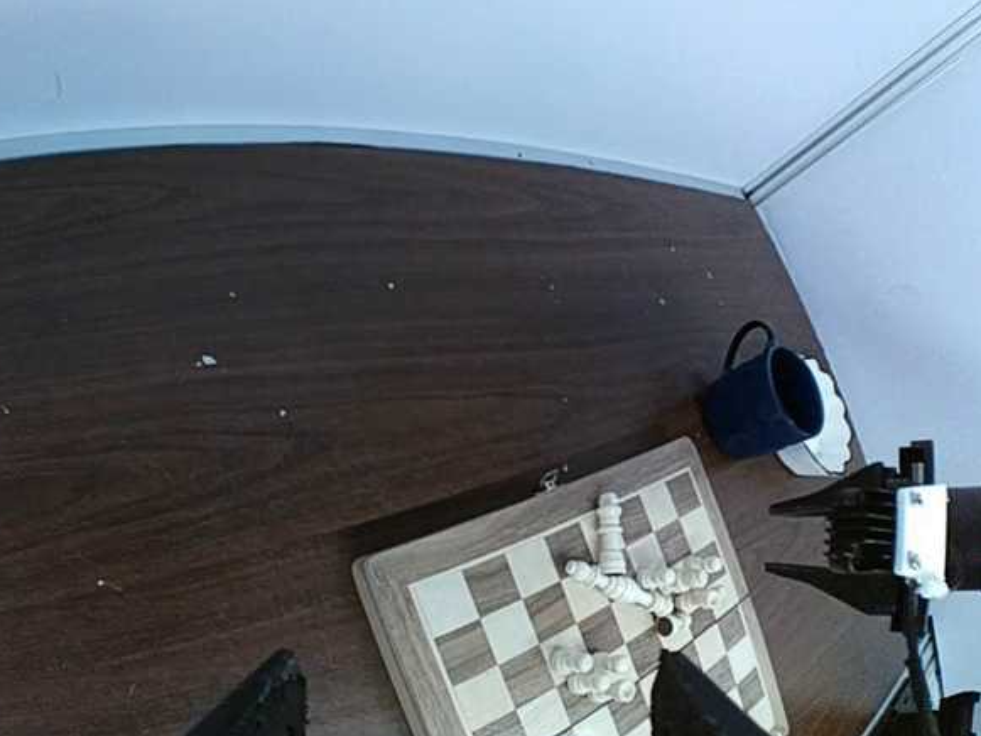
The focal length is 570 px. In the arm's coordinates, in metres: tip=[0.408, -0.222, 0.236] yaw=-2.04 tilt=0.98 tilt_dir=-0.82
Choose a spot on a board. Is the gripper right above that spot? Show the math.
Board: at (471, 601)
Spot straight below the gripper: (291, 657)
Error right in the picture ~ 0.095 m
Error up in the picture ~ 0.037 m
Picture right, in the arm's axes = (cos(yaw), sin(yaw)) = (cos(-2.04), sin(-2.04)) = (-0.452, -0.892)
Picture up, in the arm's axes = (-sin(yaw), cos(yaw)) = (0.892, -0.452)
Move = error right * picture right + error up * picture up = 0.095 * (-0.452, -0.892) + 0.037 * (0.892, -0.452) = (-0.010, -0.101) m
New position = tip + move = (0.408, -0.222) + (-0.010, -0.101) = (0.398, -0.323) m
Length of the move = sqrt((-0.010)**2 + (-0.101)**2) = 0.101 m
Lined up (within 0.02 m)? 0.101 >= 0.02, so no
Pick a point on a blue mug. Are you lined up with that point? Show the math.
Blue mug: at (765, 402)
Spot straight below the gripper: (291, 657)
Error right in the picture ~ 0.343 m
Error up in the picture ~ 0.193 m
Picture right, in the arm's axes = (cos(yaw), sin(yaw)) = (cos(-2.04), sin(-2.04)) = (-0.452, -0.892)
Picture up, in the arm's axes = (-sin(yaw), cos(yaw)) = (0.892, -0.452)
Move = error right * picture right + error up * picture up = 0.343 * (-0.452, -0.892) + 0.193 * (0.892, -0.452) = (0.017, -0.393) m
New position = tip + move = (0.408, -0.222) + (0.017, -0.393) = (0.425, -0.615) m
Length of the move = sqrt(0.017**2 + (-0.393)**2) = 0.393 m
Lined up (within 0.02 m)? 0.393 >= 0.02, so no
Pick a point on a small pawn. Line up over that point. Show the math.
Small pawn: at (566, 660)
Spot straight below the gripper: (291, 657)
Error right in the picture ~ 0.160 m
Error up in the picture ~ 0.001 m
Picture right, in the arm's axes = (cos(yaw), sin(yaw)) = (cos(-2.04), sin(-2.04)) = (-0.452, -0.892)
Picture up, in the arm's axes = (-sin(yaw), cos(yaw)) = (0.892, -0.452)
Move = error right * picture right + error up * picture up = 0.160 * (-0.452, -0.892) + 0.001 * (0.892, -0.452) = (-0.071, -0.143) m
New position = tip + move = (0.408, -0.222) + (-0.071, -0.143) = (0.337, -0.365) m
Length of the move = sqrt((-0.071)**2 + (-0.143)**2) = 0.160 m
Already lined up (within 0.02 m)? 0.160 >= 0.02, so no
